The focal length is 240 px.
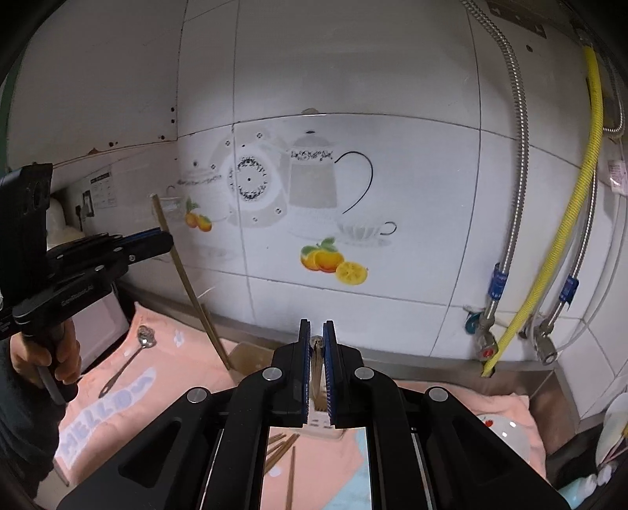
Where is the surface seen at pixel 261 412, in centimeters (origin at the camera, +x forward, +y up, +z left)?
(6.0, -4.3, 1.5)

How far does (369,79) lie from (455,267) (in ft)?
0.880

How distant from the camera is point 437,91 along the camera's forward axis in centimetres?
19.9

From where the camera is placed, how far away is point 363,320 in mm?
373

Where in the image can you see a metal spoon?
[134, 355]

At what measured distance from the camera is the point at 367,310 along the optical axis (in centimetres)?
36.3

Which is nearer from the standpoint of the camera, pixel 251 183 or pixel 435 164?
pixel 435 164

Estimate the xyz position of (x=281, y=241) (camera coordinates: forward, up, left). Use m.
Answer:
(0.354, 0.038, 0.047)

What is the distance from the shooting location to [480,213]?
247 mm

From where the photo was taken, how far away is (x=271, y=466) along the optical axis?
0.291 m

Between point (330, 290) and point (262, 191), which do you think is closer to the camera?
point (262, 191)

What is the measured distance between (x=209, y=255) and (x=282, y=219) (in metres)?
0.171

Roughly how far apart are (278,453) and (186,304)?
1.239 ft

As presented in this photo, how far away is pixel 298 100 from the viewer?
254 mm

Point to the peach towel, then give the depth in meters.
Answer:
[165, 376], 0.437 meters

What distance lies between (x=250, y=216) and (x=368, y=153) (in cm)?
19.3

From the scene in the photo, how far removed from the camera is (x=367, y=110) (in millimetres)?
239

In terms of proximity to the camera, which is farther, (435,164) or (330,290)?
(330,290)

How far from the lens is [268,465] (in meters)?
0.291
